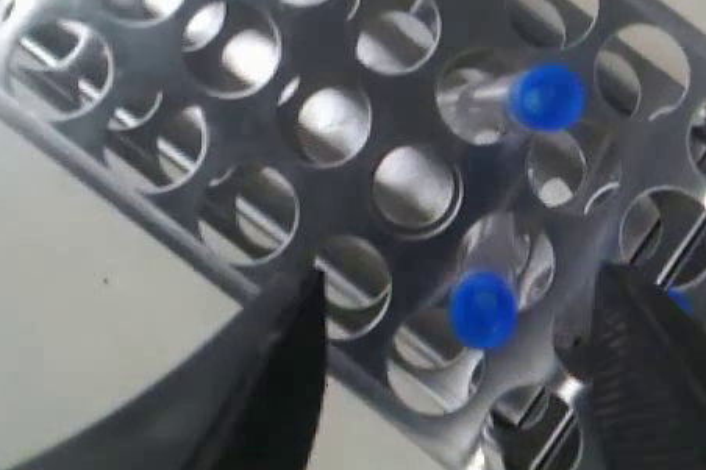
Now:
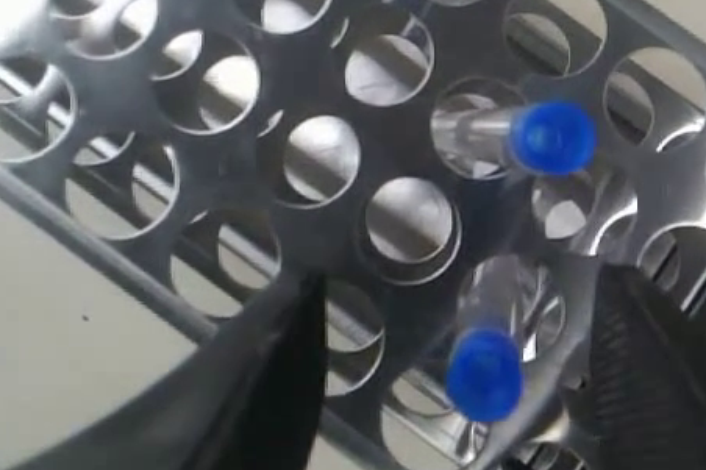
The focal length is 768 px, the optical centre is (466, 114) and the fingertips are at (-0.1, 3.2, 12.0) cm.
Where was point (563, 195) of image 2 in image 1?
[553, 175]
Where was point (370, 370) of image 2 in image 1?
[378, 317]
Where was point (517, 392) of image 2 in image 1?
[513, 326]
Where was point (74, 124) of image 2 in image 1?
[111, 85]
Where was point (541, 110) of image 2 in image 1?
[536, 72]
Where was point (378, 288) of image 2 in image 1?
[386, 242]
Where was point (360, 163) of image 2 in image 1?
[371, 127]
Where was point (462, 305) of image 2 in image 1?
[462, 259]
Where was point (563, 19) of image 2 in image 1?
[558, 0]
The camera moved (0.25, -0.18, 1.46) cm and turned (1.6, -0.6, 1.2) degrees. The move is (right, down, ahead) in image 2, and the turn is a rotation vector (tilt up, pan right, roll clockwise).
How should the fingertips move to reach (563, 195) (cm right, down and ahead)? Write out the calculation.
Match in image 1: (553, 175)
Lens distortion: small
Without the rotation = (553, 175) rotated by (-1.6, 0.6, -1.2) degrees = (563, 195)
Disparity in x = 563 - 563 = 0 px, too small to triangulate
Depth by eye ≈ 16.1 cm
Right of the camera = (x - centre x) * depth / focal length = (563 - 466) * 16.1 / 768 = 2.0 cm
Down from the camera = (y - centre y) * depth / focal length = (195 - 114) * 16.1 / 768 = 1.7 cm
Offset = (right, down, depth) - fingertips = (2.0, 1.7, 16.1) - (-0.1, 3.2, 12.0) = (2.1, -1.5, 4.1) cm
Is that point where the fingertips would close? no
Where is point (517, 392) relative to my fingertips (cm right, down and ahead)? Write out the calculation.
Match in image 1: (513, 326)
Lens distortion: small
Without the rotation = (513, 326) rotated by (-1.6, 0.6, -1.2) degrees = (526, 348)
Disparity in y = 348 - 392 = -44 px
Pixels from centre = 348 - 114 = 234 px
Depth = (focal length * move down - pixels from centre * move ahead) / disparity = (768 * (-0.18) - 234 * 1.46) / (-44) = (-138.24 - 341.64) / (-44) = -479.88 / (-44) = 10.9 cm
Right of the camera = (x - centre x) * depth / focal length = (517 - 466) * 10.9 / 768 = 0.7 cm
Down from the camera = (y - centre y) * depth / focal length = (392 - 114) * 10.9 / 768 = 3.9 cm
Offset = (right, down, depth) - fingertips = (0.7, 3.9, 10.9) - (-0.1, 3.2, 12.0) = (0.8, 0.7, -1.1) cm
Is that point where the fingertips would close? yes
